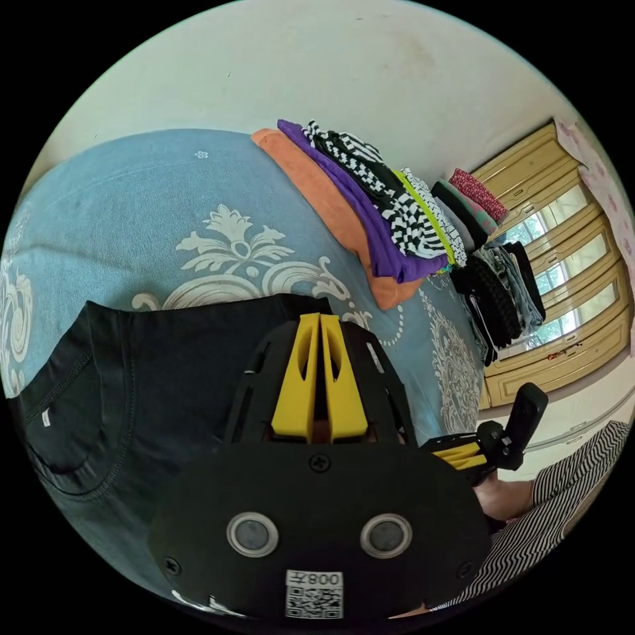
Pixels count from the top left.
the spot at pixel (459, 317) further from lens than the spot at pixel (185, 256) Yes
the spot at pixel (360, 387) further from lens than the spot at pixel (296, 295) No
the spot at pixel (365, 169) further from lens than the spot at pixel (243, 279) Yes
